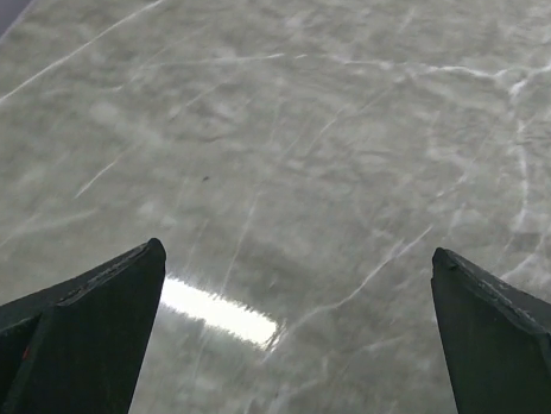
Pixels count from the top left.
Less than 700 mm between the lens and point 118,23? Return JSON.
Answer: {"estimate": true}
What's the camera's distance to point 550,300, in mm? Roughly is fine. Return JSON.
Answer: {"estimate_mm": 275}
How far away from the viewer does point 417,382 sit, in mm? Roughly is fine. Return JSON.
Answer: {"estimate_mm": 254}
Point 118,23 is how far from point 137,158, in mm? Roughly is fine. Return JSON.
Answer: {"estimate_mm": 99}
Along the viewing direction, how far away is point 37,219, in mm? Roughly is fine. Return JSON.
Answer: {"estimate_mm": 266}
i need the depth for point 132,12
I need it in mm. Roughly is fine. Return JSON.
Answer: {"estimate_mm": 316}
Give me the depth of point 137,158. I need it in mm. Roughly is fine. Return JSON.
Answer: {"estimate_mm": 283}
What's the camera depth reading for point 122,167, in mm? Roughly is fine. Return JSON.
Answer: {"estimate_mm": 280}
